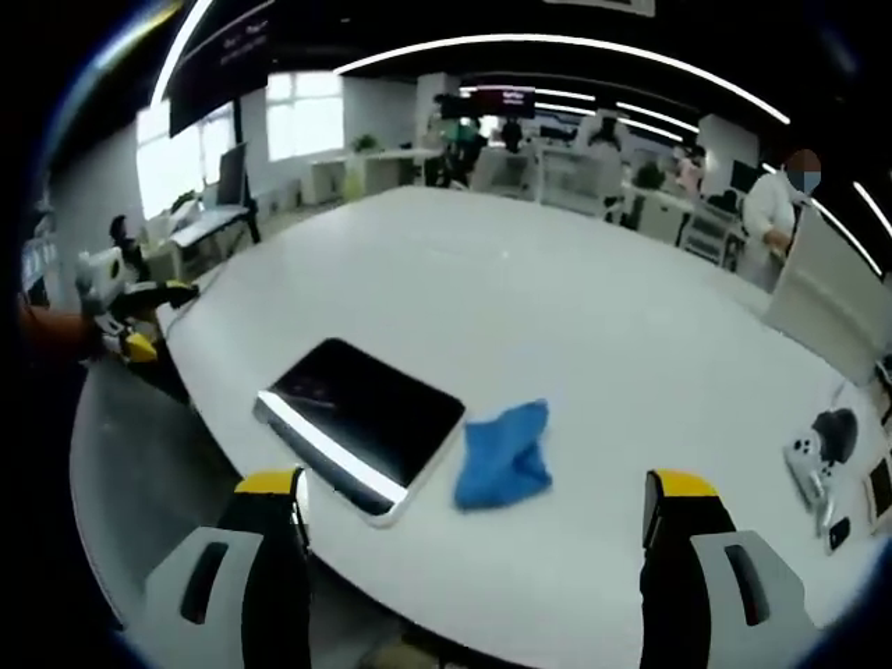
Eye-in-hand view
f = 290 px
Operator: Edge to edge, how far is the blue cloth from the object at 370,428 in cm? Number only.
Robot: 1.2
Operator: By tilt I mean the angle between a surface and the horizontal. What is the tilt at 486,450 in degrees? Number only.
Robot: 24
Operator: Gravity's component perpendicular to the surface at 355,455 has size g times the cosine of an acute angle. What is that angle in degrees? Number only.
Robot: 0
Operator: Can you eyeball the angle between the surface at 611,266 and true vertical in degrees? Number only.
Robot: 90
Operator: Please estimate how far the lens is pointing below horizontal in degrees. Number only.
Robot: 39
